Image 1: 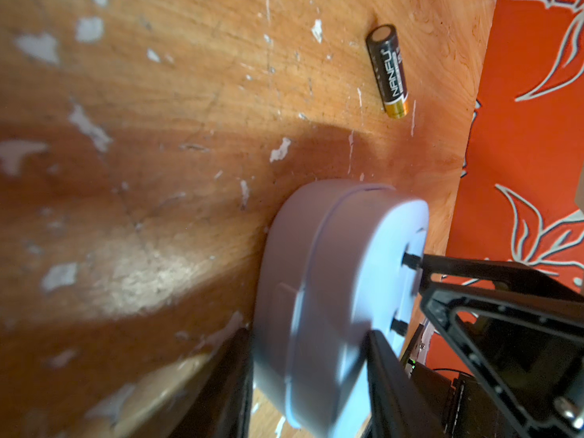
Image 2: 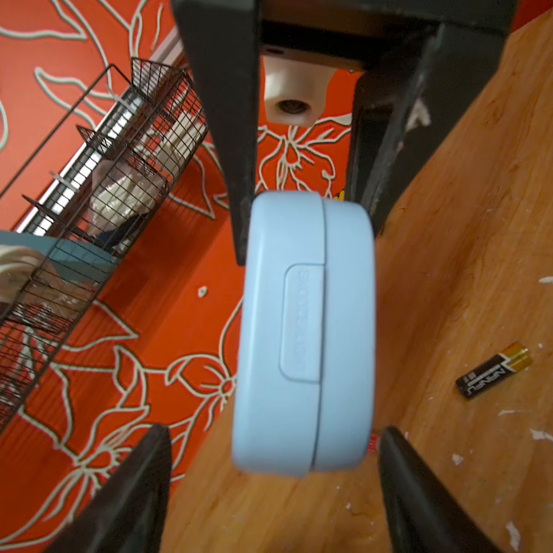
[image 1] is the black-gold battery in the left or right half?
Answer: right
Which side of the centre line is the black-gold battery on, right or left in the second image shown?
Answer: right
